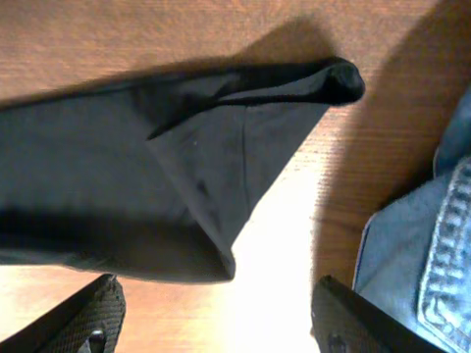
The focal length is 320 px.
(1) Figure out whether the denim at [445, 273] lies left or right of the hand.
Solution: Right!
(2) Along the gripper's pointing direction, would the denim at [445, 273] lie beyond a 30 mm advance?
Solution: Yes.
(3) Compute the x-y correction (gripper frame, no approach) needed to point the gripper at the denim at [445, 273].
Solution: Right 112 mm, down 37 mm.
